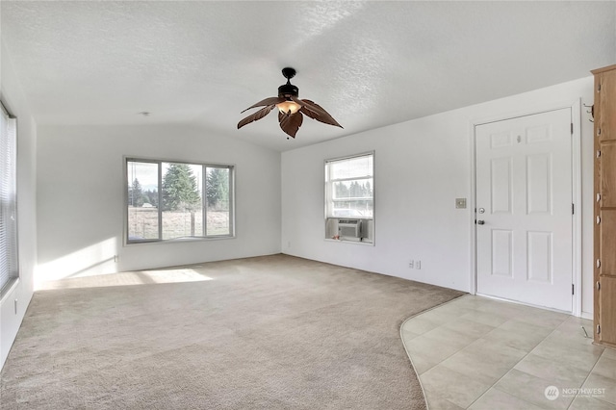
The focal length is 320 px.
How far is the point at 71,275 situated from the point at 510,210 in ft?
20.6

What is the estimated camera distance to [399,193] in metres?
4.82

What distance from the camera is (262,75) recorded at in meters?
3.46

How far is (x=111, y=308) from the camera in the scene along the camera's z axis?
3.52 metres

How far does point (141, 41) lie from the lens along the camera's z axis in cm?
267

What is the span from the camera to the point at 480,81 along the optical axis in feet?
10.9

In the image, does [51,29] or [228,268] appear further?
[228,268]

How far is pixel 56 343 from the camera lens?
262cm

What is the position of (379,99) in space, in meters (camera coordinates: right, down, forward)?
(0.89, -1.31, 3.97)

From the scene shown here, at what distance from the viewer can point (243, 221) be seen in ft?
22.1

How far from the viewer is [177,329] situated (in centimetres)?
291

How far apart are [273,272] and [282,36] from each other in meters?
3.67

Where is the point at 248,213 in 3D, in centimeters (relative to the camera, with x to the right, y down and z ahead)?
(-127, 17, 682)

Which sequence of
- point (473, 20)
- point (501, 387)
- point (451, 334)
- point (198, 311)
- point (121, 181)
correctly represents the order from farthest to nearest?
point (121, 181) → point (198, 311) → point (451, 334) → point (473, 20) → point (501, 387)

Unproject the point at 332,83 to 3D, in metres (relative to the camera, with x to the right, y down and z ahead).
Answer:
(0.27, -1.35, 3.55)

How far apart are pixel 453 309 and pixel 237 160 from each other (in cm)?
487

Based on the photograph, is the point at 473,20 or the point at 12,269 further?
the point at 12,269

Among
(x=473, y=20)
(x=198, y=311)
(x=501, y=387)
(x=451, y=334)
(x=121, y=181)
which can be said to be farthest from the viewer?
(x=121, y=181)

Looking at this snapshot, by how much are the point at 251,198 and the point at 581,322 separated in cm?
555

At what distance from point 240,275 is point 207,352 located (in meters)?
2.66

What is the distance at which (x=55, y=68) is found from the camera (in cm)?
302

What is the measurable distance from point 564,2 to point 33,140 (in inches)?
239

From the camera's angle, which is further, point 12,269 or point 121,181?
point 121,181
